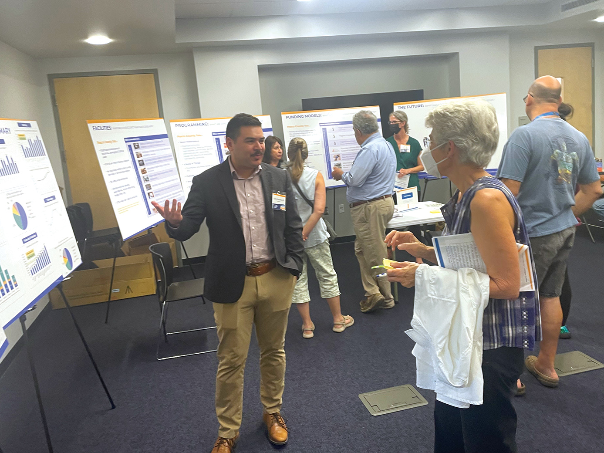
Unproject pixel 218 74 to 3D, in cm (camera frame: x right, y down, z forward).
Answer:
(-103, -188, 538)

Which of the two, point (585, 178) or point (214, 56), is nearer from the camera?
point (585, 178)

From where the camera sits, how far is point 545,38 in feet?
21.0

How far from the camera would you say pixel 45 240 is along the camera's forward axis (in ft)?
6.70

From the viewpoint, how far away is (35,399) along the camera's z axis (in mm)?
2809

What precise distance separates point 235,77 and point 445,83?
306 centimetres

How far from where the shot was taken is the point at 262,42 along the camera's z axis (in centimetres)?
538

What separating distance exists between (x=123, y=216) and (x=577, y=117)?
21.9ft

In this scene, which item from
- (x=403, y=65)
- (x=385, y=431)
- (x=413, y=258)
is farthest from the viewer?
(x=403, y=65)

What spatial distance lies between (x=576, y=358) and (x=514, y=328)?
6.01ft

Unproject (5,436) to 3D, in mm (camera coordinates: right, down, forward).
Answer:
(-1643, 1163, 2422)

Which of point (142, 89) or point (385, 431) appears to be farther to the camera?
point (142, 89)

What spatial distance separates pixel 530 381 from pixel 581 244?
3439 millimetres

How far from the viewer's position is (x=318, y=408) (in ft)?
7.88

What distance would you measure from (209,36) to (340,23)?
5.29ft

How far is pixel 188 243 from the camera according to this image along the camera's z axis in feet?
18.9

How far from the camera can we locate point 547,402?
2.30 m

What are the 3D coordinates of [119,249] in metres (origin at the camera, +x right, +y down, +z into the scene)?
(-2.15, 0.27, 5.14)

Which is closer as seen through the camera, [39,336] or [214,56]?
[39,336]

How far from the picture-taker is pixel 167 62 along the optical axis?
5.48 meters

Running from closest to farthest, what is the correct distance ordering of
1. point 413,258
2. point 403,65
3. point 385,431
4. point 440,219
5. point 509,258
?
point 509,258, point 385,431, point 440,219, point 413,258, point 403,65

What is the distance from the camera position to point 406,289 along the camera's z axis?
14.1ft

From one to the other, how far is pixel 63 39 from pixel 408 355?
4.26 meters
